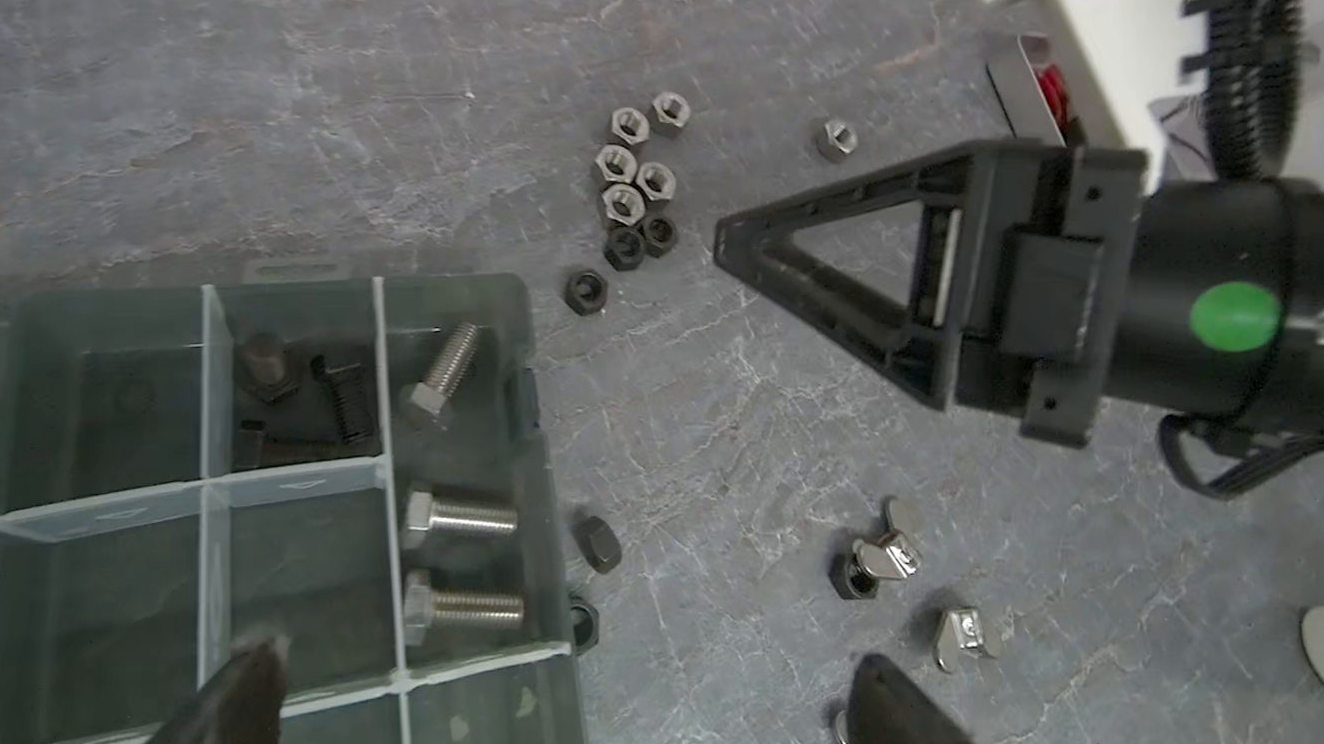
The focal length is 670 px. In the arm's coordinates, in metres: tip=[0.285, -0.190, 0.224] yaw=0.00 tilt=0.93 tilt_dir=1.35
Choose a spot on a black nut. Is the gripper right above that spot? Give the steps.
Black nut: at (625, 250)
Going straight down, the gripper lands at: (416, 649)
Gap right in the image ≈ 0.102 m
Gap up in the image ≈ 0.191 m
Image right, in the arm's axes = (cos(yaw), sin(yaw)) = (cos(0.00), sin(0.00)) = (1.000, 0.000)
Image up, in the arm's axes = (-sin(yaw), cos(yaw)) = (0.000, 1.000)
Move = gap right × image right + gap up × image up = 0.102 × (1.000, 0.000) + 0.191 × (0.000, 1.000) = (0.102, 0.191) m
New position = tip + move = (0.285, -0.190) + (0.102, 0.191) = (0.387, 0.001) m
Distance to move = √(0.102² + 0.191²) = 0.217 m
Lined up (within 0.02 m)? 0.217 ≥ 0.02, so no
